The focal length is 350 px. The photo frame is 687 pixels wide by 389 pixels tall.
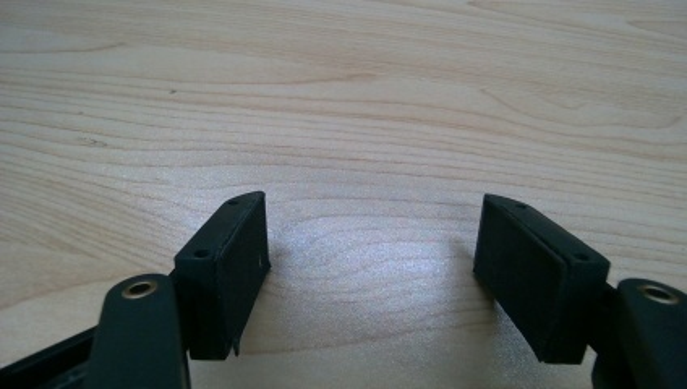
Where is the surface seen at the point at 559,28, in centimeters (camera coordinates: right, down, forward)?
(10.3, -7.9, 16.6)

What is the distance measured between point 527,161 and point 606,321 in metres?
0.077

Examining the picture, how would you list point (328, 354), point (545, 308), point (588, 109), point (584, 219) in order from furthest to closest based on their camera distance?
point (588, 109)
point (584, 219)
point (328, 354)
point (545, 308)

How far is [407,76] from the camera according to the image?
0.148 metres

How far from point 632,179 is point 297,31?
148mm

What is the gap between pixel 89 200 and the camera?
0.387 feet

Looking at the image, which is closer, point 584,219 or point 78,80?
point 584,219

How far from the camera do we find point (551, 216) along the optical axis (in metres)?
0.116

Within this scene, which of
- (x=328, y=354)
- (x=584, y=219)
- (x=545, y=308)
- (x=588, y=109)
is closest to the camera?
(x=545, y=308)

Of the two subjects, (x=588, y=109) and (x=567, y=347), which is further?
(x=588, y=109)

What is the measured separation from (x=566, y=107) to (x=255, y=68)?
0.423ft

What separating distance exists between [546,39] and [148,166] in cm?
17.9

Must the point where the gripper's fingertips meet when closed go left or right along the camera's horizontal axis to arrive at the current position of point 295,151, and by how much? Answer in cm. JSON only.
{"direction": "left", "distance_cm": 2.6}

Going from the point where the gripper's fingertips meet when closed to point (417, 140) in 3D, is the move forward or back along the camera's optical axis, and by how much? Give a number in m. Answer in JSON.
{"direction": "forward", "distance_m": 0.019}

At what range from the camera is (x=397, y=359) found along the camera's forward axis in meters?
0.094

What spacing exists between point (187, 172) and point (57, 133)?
0.056m

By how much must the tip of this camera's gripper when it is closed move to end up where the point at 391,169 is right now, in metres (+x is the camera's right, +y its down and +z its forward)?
(0.008, -0.015, 0.013)

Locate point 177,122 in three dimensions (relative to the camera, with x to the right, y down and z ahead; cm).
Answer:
(-6.4, -2.8, 13.5)

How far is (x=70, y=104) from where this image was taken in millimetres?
140

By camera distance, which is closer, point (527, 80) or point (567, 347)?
point (567, 347)

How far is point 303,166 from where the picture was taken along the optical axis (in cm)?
12.5

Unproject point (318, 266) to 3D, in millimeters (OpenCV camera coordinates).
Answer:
(-7, 22, 107)

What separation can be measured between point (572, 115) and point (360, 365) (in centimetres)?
12.4

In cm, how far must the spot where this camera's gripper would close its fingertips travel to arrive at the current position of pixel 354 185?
1.4

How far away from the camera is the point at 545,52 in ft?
0.516

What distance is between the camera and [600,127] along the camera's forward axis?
0.136 m

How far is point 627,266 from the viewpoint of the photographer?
0.108 metres
